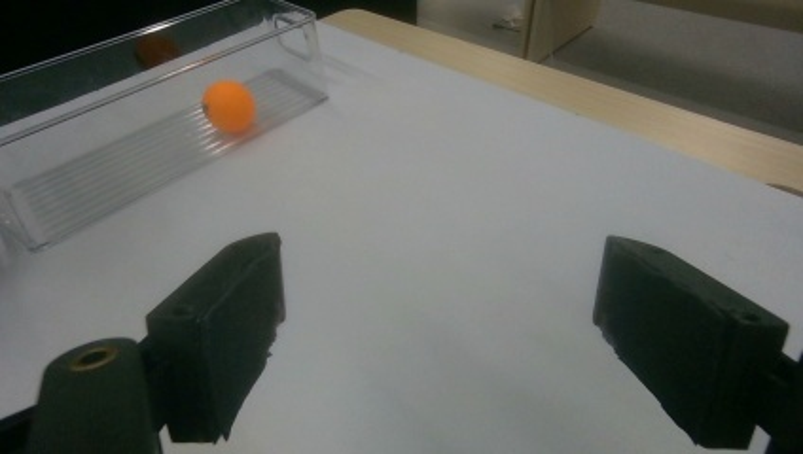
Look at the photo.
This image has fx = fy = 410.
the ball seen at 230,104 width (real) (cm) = 3.8
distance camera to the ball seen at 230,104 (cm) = 31.8
